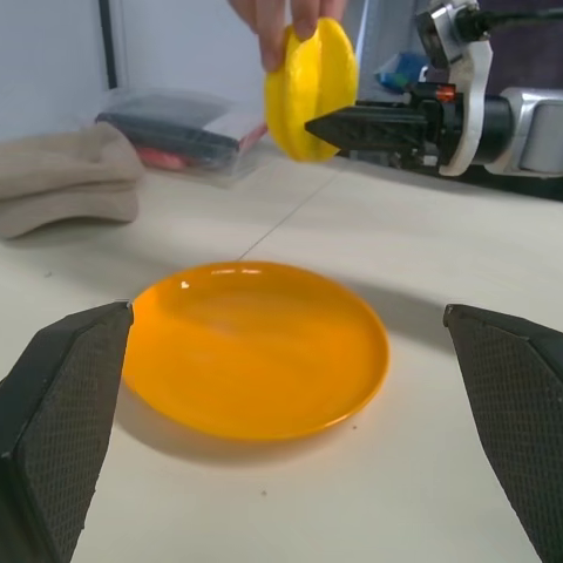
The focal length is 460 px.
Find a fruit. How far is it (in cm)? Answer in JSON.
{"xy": [311, 73], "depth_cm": 30.5}
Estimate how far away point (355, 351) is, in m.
0.341
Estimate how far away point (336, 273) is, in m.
0.451
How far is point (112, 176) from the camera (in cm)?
50.5
